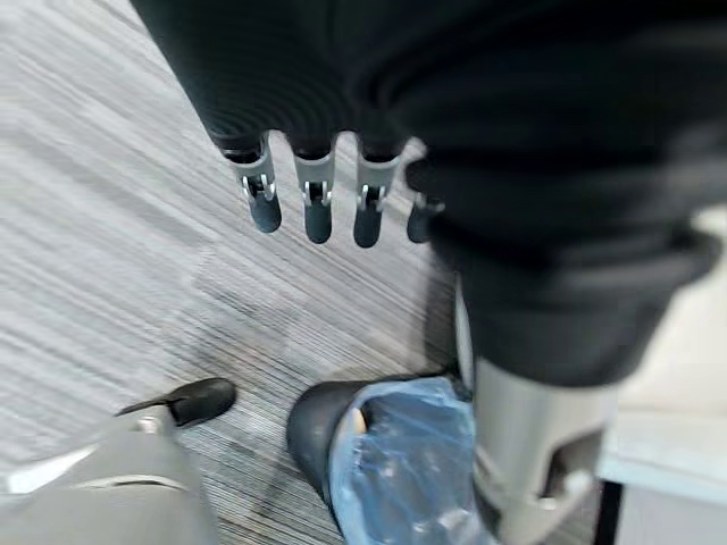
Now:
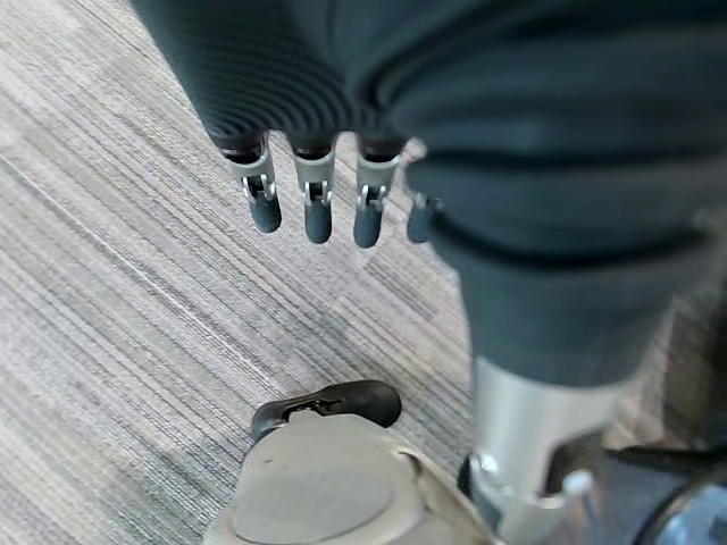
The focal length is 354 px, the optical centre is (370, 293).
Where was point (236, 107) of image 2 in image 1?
on the gripper
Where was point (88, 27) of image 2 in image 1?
out of view
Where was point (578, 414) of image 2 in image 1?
on the gripper
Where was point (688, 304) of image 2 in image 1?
[441, 271]
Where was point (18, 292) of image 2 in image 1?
out of view
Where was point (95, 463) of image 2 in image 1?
out of view
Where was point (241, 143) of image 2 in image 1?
on the gripper
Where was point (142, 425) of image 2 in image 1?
out of view
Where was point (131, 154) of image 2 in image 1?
out of view
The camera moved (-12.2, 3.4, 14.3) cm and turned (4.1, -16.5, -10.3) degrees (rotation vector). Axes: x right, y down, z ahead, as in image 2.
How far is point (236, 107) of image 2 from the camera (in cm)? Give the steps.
In image 1: it moves with the camera, so can't triangulate
Depth ≈ 8.2 cm
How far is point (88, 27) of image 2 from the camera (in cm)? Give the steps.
In image 1: out of view, so can't triangulate
Depth ≈ 50.3 cm
